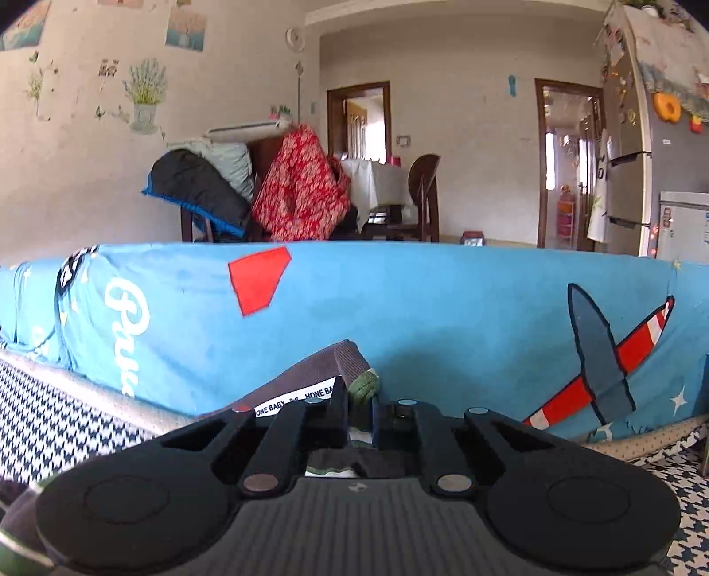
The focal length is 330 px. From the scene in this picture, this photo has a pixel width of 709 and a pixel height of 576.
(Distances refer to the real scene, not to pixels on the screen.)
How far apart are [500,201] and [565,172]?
4.074ft

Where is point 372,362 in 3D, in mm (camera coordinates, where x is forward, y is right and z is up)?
(253, 12, -42)

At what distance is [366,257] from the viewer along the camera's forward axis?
26.1 cm

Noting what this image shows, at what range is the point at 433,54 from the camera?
2.859 meters

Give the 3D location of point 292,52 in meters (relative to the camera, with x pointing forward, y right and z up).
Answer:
(2.190, -0.552, 2.209)

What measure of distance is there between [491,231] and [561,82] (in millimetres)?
2028

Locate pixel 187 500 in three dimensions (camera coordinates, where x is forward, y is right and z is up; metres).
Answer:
(0.047, -0.030, -0.035)

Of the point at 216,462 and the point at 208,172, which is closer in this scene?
the point at 216,462

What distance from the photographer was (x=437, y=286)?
244mm

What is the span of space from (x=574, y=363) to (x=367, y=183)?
141.7 centimetres

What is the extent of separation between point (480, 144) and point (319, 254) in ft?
11.705

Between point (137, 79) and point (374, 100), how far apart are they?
3154 mm

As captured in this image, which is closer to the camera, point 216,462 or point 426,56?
point 216,462

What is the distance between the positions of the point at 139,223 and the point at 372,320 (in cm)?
162.1

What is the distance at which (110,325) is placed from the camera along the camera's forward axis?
30.9 centimetres

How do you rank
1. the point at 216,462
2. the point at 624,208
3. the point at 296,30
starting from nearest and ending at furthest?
the point at 216,462 → the point at 624,208 → the point at 296,30

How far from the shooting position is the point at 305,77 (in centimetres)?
243.9

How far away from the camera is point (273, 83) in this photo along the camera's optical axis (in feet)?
6.848

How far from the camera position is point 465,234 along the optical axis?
11.406 ft

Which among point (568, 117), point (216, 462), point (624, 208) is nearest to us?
point (216, 462)

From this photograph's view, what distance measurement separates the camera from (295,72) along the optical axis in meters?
2.295

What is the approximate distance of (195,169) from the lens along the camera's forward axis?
1216 millimetres

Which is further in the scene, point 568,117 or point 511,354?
point 568,117
